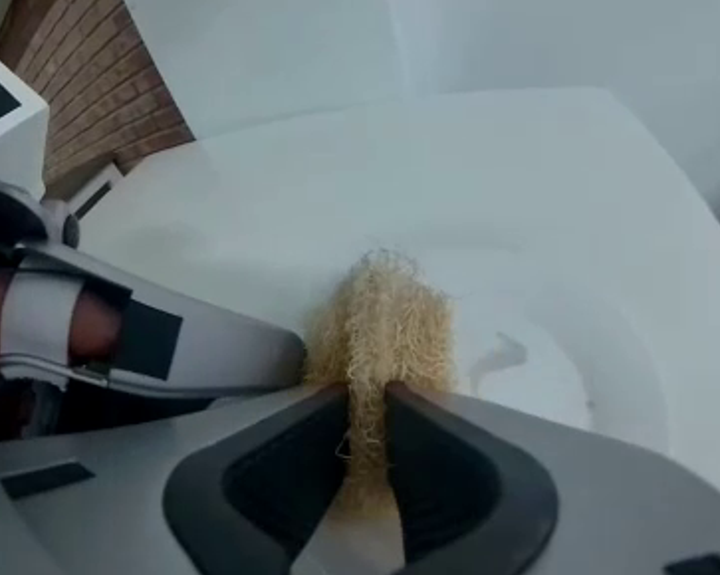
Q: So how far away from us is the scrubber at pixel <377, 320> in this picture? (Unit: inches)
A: It's 4.6 inches away.
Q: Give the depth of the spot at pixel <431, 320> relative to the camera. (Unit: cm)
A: Estimated at 11.6 centimetres.
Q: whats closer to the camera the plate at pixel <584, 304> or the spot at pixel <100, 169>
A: The nearer one is the plate at pixel <584, 304>.
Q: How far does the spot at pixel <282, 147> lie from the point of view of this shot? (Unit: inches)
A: The spot at pixel <282, 147> sits about 12.5 inches away.
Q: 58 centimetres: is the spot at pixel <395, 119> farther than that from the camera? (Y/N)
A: N
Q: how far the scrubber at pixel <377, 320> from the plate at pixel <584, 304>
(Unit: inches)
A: It comes to 4.0 inches.
